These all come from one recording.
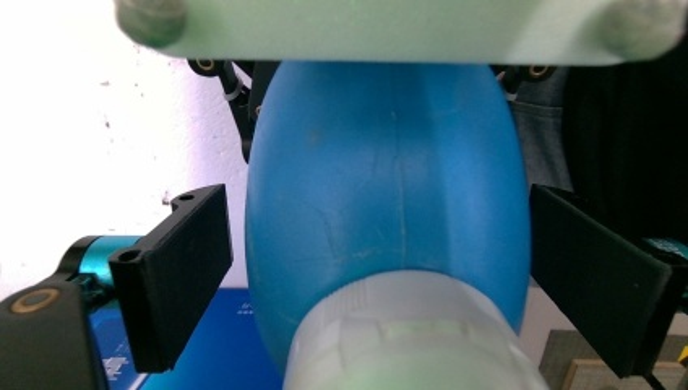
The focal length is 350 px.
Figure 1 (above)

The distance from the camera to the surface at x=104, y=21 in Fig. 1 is 257 mm.
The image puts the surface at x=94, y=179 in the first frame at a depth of 295 mm.
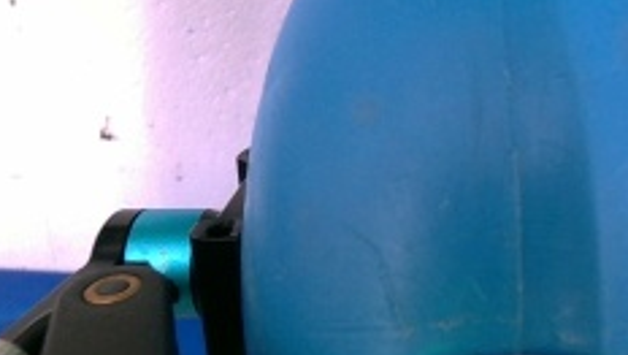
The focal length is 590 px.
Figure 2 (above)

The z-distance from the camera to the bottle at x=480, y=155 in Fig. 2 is 63 mm.
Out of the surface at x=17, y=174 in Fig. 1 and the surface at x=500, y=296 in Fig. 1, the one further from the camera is the surface at x=17, y=174 in Fig. 1.
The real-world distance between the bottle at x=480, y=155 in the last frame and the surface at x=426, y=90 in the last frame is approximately 10 mm.
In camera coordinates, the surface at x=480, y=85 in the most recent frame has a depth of 65 mm.
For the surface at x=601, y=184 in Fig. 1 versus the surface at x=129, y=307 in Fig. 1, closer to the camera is the surface at x=129, y=307 in Fig. 1.
